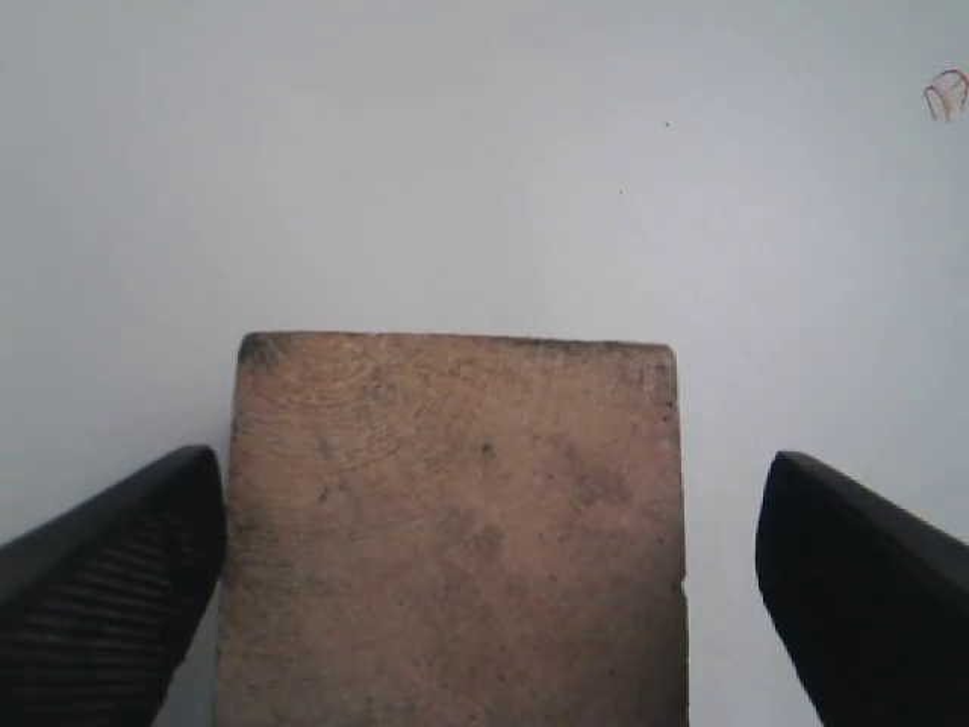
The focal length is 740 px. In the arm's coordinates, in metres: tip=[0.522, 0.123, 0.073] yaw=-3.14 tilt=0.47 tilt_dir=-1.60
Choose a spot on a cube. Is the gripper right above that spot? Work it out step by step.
Cube: pixel (453, 530)
Spot straight below the gripper: (491, 536)
Gap right in the picture ≈ -0.007 m
Gap up in the picture ≈ 0.001 m
Picture right, in the arm's axes = (cos(yaw), sin(yaw)) = (cos(-3.14), sin(-3.14)) = (-1.000, -0.002)
Picture up, in the arm's axes = (-sin(yaw), cos(yaw)) = (0.002, -1.000)
Move = gap right × picture right + gap up × picture up = -0.007 × (-1.000, -0.002) + 0.001 × (0.002, -1.000) = (0.007, -0.001) m
Goal = tip + move = (0.522, 0.123) + (0.007, -0.001) = (0.529, 0.122) m
Distance to move = √(0.007² + (-0.001)²) = 0.007 m
Lined up (within 0.02 m)? 0.007 < 0.02, so yes
